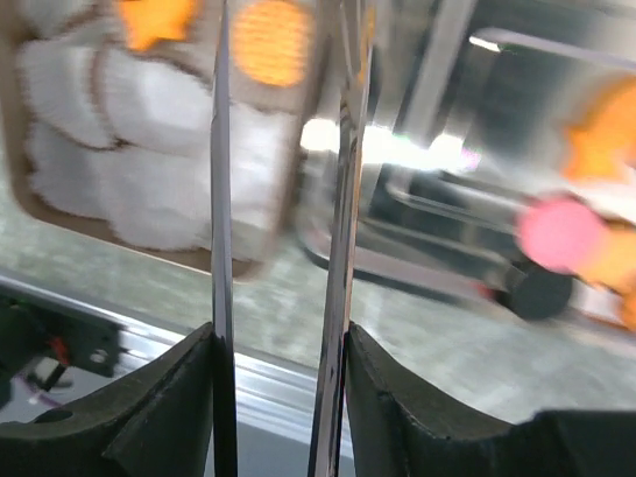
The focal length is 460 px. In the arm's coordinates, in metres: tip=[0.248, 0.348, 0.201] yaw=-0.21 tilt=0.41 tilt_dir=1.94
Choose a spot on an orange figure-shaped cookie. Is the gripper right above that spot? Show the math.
Orange figure-shaped cookie: pixel (619, 134)
Where the gripper would land: (357, 165)
Offset right in the image ~ 0.144 m
Offset up in the image ~ 0.032 m
Image right, in the arm's axes = (cos(yaw), sin(yaw)) = (cos(-0.21), sin(-0.21)) = (0.978, -0.208)
Image up, in the arm's axes = (-sin(yaw), cos(yaw)) = (0.208, 0.978)
Move = offset right * image right + offset up * image up = 0.144 * (0.978, -0.208) + 0.032 * (0.208, 0.978) = (0.147, 0.001) m
Target = tip + move = (0.248, 0.348) + (0.147, 0.001) = (0.395, 0.349) m
Length of the move = sqrt(0.147**2 + 0.001**2) = 0.147 m
Lined up (within 0.02 m)? 0.147 >= 0.02, so no
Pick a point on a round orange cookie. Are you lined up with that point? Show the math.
Round orange cookie: pixel (271, 29)
Where the gripper would land: (357, 165)
Offset right in the image ~ -0.052 m
Offset up in the image ~ 0.081 m
Image right, in the arm's axes = (cos(yaw), sin(yaw)) = (cos(-0.21), sin(-0.21)) = (0.978, -0.208)
Image up, in the arm's axes = (-sin(yaw), cos(yaw)) = (0.208, 0.978)
Move = offset right * image right + offset up * image up = -0.052 * (0.978, -0.208) + 0.081 * (0.208, 0.978) = (-0.034, 0.090) m
Target = tip + move = (0.248, 0.348) + (-0.034, 0.090) = (0.214, 0.438) m
Length of the move = sqrt((-0.034)**2 + 0.090**2) = 0.096 m
Lined up (within 0.02 m)? 0.096 >= 0.02, so no
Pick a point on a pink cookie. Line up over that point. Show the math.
Pink cookie: pixel (559, 232)
Where the gripper would land: (357, 165)
Offset right in the image ~ 0.130 m
Offset up in the image ~ -0.031 m
Image right, in the arm's axes = (cos(yaw), sin(yaw)) = (cos(-0.21), sin(-0.21)) = (0.978, -0.208)
Image up, in the arm's axes = (-sin(yaw), cos(yaw)) = (0.208, 0.978)
Move = offset right * image right + offset up * image up = 0.130 * (0.978, -0.208) + (-0.031) * (0.208, 0.978) = (0.121, -0.057) m
Target = tip + move = (0.248, 0.348) + (0.121, -0.057) = (0.369, 0.291) m
Length of the move = sqrt(0.121**2 + (-0.057)**2) = 0.134 m
Lined up before moving (within 0.02 m)? 0.134 >= 0.02, so no
